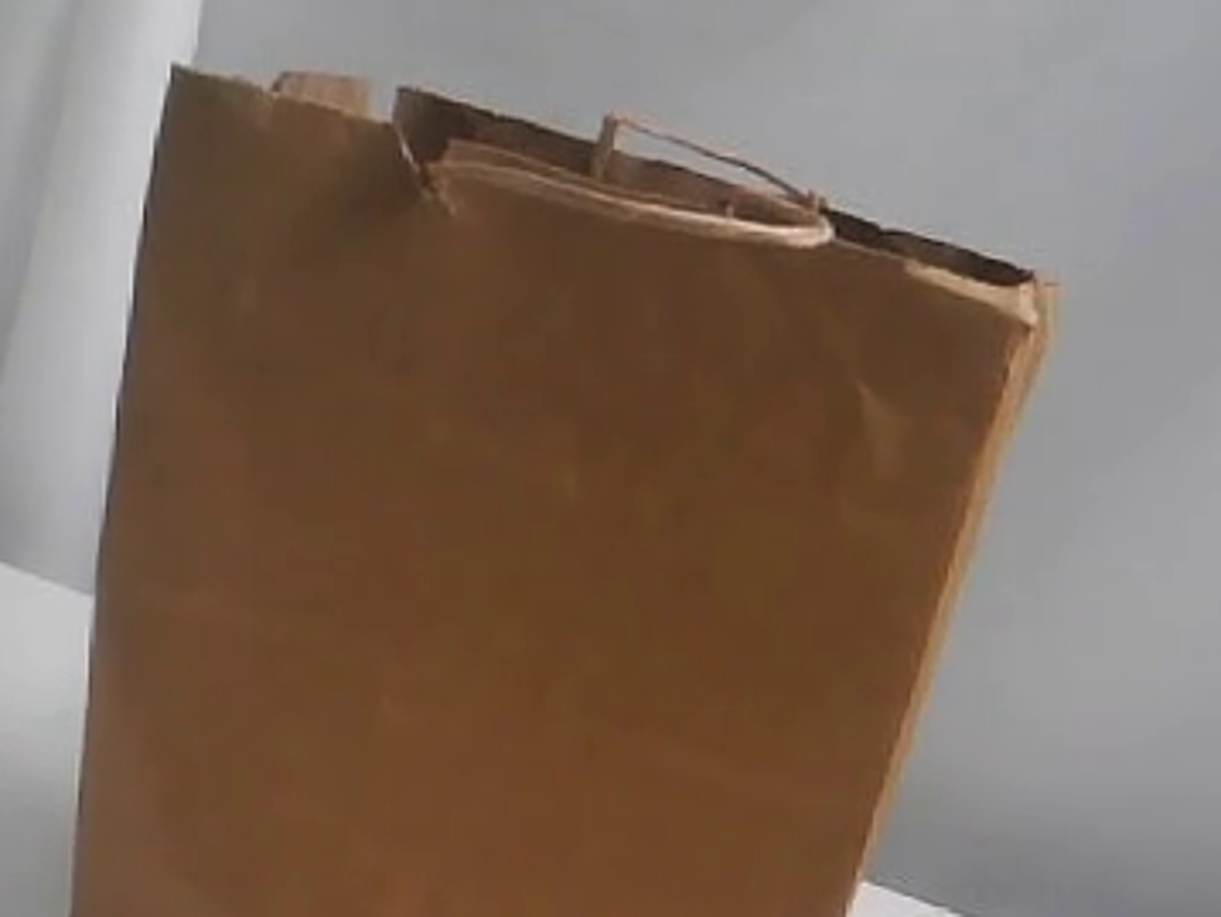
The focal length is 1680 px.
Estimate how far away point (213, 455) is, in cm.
40.9
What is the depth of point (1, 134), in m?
0.781
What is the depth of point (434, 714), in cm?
42.0
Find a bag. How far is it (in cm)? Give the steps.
Pixel: (554, 465)
Endpoints: (109, 498), (895, 760)
Size in pixels = √((895 - 109)² + (760 - 498)²) = 829 px
True size ≈ 20.4 cm
Depth = focal length · true size / size in pixels = 1680 · 20.4 / 829 = 41.3 cm
